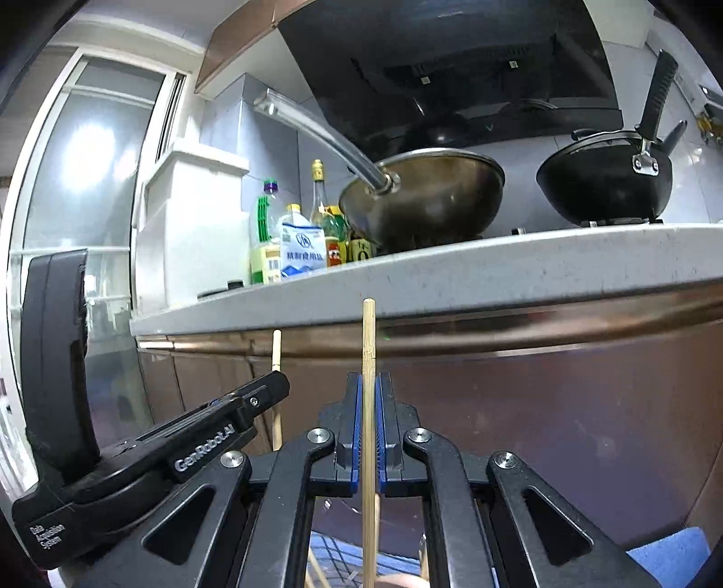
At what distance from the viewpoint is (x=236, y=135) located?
660 millimetres

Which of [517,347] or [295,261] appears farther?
[295,261]

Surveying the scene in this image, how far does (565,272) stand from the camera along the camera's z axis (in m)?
0.151

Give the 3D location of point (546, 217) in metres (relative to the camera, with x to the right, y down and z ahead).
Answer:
(0.480, -0.244, 0.607)

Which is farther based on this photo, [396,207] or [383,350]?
[396,207]

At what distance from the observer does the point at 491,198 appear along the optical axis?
0.409 metres

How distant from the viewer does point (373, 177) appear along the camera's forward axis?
0.360m

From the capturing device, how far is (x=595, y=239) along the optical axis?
137 millimetres

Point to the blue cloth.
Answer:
(664,556)

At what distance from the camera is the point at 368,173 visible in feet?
1.157

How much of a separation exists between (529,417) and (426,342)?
0.104m

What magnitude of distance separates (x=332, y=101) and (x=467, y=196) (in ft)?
1.778

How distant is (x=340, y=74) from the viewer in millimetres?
559

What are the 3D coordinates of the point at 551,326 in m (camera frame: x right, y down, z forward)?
(0.129, 0.013, 0.165)

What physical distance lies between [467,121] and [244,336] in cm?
74.4

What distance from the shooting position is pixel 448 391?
0.205m

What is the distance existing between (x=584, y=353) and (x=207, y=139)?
112.7 cm

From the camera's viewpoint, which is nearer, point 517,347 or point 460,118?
point 517,347
